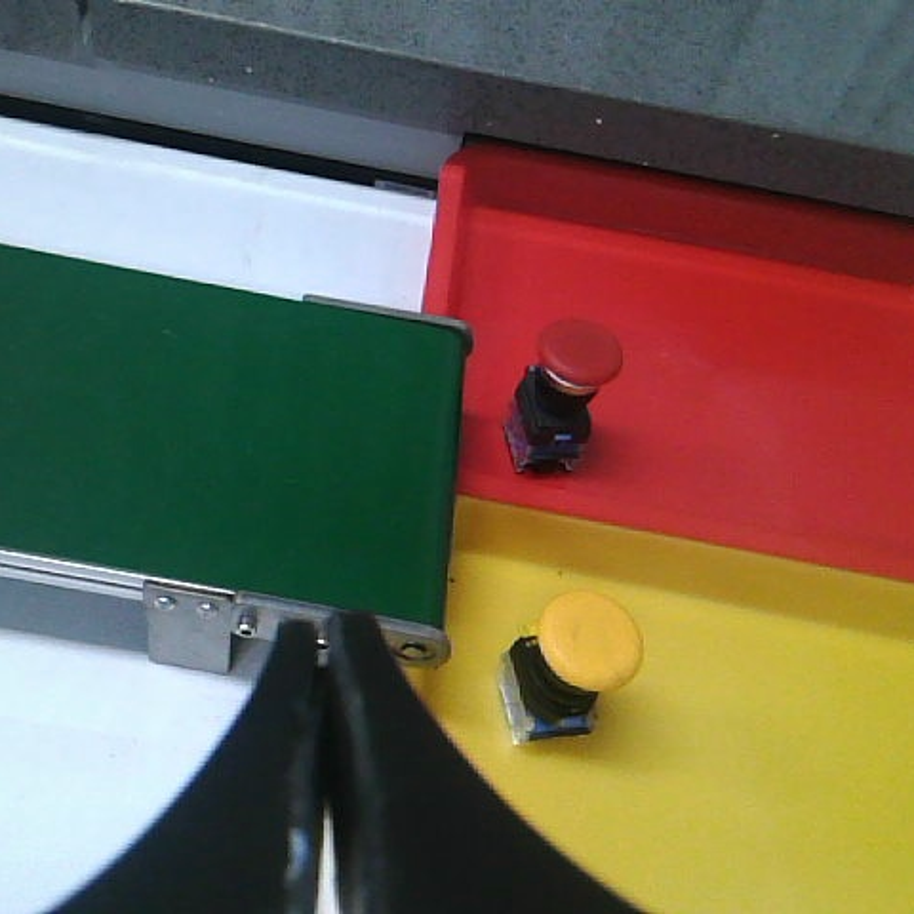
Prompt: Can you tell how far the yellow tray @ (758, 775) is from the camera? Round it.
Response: Around 39 cm.

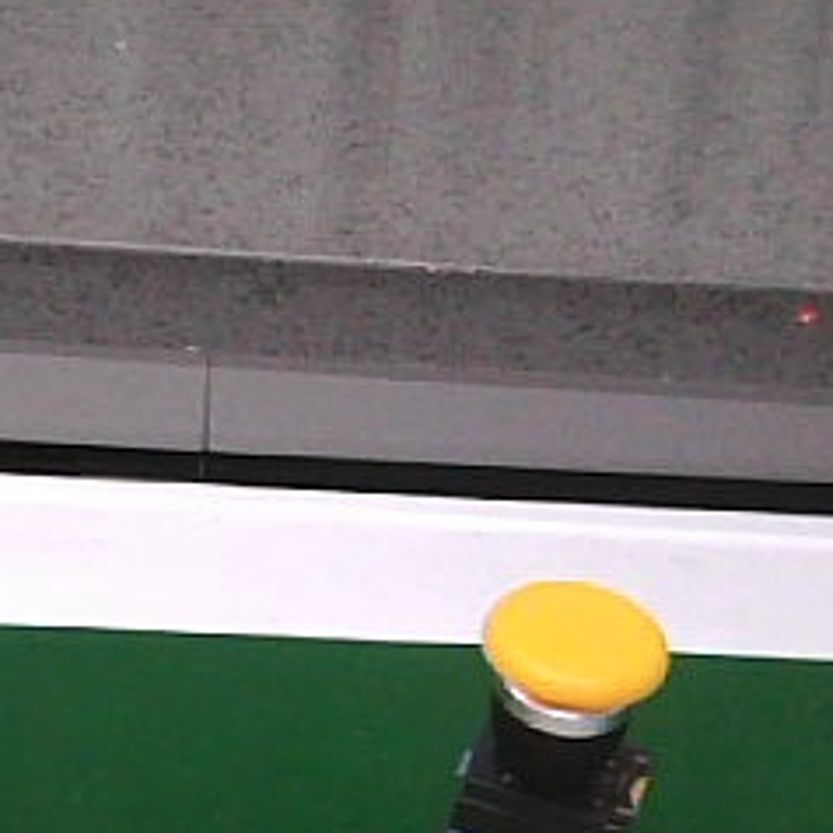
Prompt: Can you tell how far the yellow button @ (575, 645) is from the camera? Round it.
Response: Around 34 cm.

